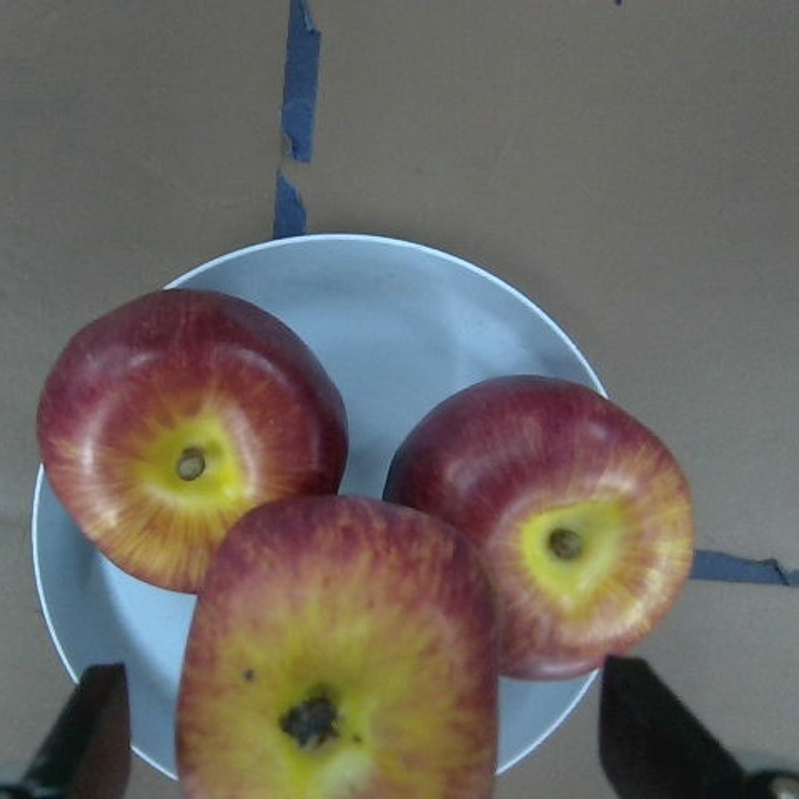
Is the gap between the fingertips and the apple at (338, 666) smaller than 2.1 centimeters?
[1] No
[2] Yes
[1]
